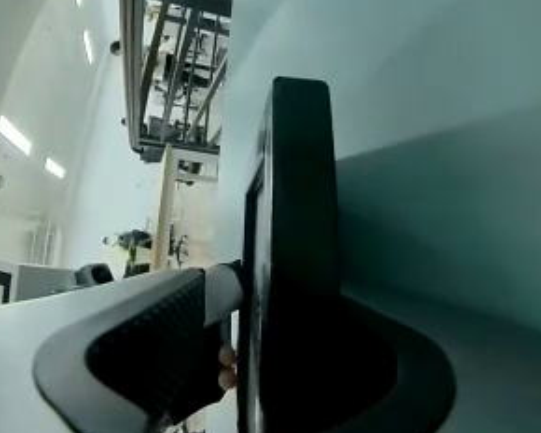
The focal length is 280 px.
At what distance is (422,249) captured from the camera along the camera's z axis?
2.85 inches

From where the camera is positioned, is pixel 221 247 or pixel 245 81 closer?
pixel 245 81

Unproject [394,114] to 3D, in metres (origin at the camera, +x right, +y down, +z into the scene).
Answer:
(0.039, -0.029, 0.079)

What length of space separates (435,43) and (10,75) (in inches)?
102.24

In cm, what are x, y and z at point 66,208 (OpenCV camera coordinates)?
(-388.5, 4.8, 468.8)

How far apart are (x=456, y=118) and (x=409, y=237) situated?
3.4 cm

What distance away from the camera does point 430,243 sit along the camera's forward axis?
0.070 metres

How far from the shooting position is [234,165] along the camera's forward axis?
242 millimetres

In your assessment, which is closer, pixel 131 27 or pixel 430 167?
pixel 430 167

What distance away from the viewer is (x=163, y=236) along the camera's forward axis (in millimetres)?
1409

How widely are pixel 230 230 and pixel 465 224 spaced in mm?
196

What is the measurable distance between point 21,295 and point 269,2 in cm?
26.6

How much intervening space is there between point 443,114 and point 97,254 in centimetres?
598.6

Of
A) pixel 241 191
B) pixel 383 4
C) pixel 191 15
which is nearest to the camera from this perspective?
pixel 383 4

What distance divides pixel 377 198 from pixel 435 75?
0.041 metres

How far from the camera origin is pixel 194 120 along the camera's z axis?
146.7 centimetres

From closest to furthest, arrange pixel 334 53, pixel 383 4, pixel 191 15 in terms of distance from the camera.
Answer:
pixel 383 4
pixel 334 53
pixel 191 15

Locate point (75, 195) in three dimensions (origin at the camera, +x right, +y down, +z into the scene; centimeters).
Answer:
(-374.1, -22.3, 474.8)

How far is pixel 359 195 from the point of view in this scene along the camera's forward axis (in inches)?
3.77

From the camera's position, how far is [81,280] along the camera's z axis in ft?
0.604

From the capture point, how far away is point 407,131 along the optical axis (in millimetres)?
75

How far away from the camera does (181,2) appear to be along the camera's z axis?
0.618 metres

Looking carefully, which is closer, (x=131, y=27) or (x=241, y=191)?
(x=241, y=191)
